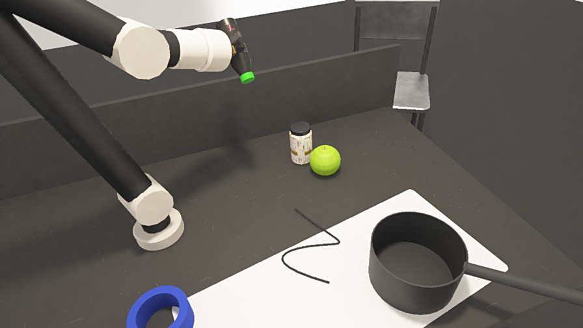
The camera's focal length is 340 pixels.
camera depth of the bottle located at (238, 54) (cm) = 73.6
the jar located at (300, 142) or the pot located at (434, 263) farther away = jar
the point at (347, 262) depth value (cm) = 72.2
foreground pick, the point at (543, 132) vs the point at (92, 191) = point at (92, 191)
